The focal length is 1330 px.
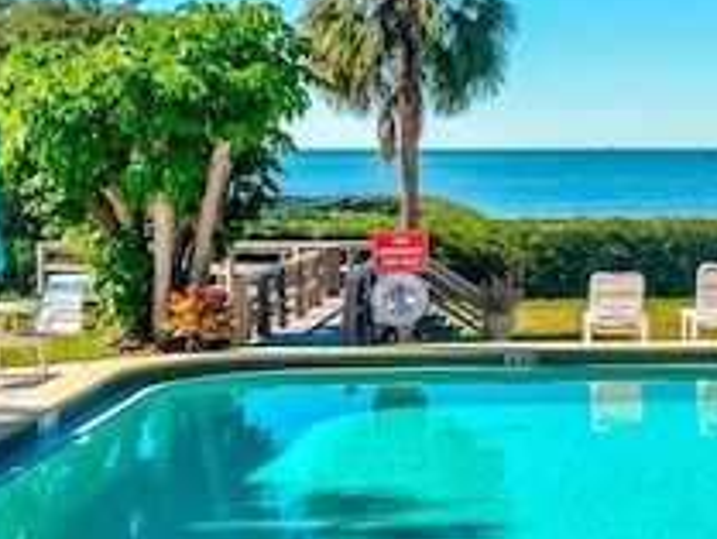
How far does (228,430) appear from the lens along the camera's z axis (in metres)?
11.9

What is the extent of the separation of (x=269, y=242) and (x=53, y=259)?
3134 mm

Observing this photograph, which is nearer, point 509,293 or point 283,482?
point 283,482

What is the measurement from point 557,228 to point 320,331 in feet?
19.5

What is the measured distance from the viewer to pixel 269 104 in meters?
14.0

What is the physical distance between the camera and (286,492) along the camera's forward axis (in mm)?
9657

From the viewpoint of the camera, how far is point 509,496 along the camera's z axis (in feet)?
31.5

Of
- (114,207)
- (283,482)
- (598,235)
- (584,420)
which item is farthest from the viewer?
(598,235)

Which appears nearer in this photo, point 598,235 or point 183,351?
point 183,351

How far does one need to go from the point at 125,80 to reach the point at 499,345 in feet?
16.4

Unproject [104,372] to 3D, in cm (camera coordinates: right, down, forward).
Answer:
(-249, 100, 1307)

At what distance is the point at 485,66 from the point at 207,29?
5144 millimetres

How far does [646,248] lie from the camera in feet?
68.2

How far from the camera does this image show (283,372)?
14.2m

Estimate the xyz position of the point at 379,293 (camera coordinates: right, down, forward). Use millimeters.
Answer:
(227, 260, 15059)

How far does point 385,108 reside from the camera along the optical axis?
718 inches

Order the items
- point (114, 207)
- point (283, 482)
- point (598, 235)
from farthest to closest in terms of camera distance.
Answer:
point (598, 235), point (114, 207), point (283, 482)

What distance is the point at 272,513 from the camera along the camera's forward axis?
29.9 feet

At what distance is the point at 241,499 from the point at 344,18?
9.74 metres

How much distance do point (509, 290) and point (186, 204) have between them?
12.8 feet

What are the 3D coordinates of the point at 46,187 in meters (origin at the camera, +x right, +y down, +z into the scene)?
(-3.49, -0.92, 14.73)

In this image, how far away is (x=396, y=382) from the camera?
14.2 meters

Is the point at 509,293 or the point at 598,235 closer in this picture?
the point at 509,293
